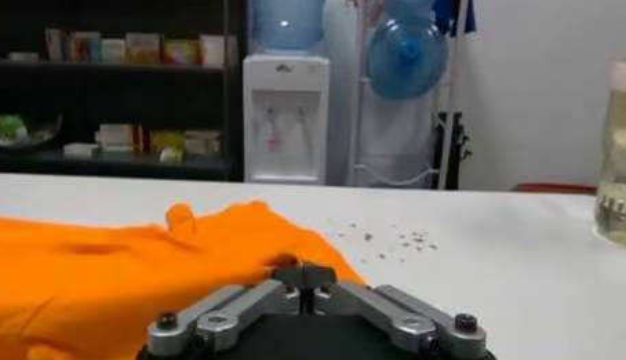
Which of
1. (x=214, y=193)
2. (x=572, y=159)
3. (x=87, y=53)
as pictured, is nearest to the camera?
(x=214, y=193)

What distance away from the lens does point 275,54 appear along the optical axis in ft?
5.30

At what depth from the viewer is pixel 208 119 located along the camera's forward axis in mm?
1951

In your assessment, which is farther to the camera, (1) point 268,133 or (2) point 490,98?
(2) point 490,98

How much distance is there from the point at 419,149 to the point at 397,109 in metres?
0.20

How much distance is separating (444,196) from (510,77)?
4.846ft

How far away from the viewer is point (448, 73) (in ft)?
5.70

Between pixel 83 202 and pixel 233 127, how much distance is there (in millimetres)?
1369

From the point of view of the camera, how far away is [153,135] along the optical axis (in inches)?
74.96

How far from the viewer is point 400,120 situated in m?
1.97

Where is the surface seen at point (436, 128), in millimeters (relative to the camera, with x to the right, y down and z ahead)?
(499, -209, 1878)

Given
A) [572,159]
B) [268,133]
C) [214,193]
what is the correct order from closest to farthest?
1. [214,193]
2. [268,133]
3. [572,159]

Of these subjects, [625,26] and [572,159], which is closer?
[625,26]

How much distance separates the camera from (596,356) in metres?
0.35

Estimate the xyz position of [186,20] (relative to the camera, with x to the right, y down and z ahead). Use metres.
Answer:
(-0.533, -0.673, 1.842)

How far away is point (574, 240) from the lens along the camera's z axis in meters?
0.53

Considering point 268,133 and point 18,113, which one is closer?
point 268,133

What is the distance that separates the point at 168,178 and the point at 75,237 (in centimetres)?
156.3

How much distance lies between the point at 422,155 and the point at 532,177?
1.589ft

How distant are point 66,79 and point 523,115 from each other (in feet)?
6.49

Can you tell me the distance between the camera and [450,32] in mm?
1539

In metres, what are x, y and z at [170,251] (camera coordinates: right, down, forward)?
(-0.143, 0.071, 0.443)

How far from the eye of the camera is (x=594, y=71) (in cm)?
188.2
